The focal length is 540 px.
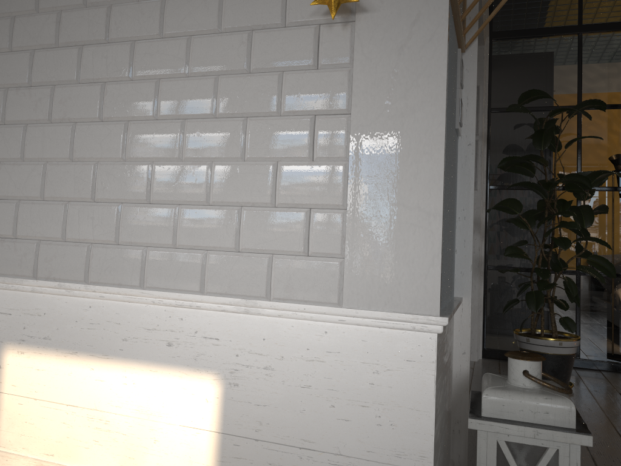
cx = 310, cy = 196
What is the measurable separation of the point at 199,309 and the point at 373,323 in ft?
1.57

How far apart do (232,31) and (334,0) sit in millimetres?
322

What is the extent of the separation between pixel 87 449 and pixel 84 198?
714 millimetres

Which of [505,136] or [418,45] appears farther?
[505,136]

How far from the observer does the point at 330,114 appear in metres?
1.37

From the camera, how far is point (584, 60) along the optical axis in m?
3.78

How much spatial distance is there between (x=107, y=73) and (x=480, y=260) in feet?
9.64

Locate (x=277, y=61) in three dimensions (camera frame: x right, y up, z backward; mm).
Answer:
(-87, 356, -1419)

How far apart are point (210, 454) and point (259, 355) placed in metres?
0.29

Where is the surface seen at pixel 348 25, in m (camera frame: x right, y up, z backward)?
(0.10, 0.43, -1.37)

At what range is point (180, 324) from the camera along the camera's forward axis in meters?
1.46

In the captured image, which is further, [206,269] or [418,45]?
[206,269]

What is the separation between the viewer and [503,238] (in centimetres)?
384

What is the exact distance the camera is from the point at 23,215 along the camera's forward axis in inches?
64.8

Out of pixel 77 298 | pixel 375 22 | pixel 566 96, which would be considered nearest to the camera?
pixel 375 22

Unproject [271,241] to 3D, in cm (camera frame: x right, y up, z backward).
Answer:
(-10, -12, -137)

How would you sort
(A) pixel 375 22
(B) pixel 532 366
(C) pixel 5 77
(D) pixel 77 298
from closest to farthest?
(A) pixel 375 22
(B) pixel 532 366
(D) pixel 77 298
(C) pixel 5 77

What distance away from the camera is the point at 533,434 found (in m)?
1.32

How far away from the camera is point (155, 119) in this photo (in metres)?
1.53

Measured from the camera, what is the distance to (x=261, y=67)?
4.70 feet

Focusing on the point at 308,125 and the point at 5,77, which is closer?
the point at 308,125

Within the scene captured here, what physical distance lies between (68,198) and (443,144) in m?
1.10

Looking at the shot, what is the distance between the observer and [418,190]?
4.15 ft
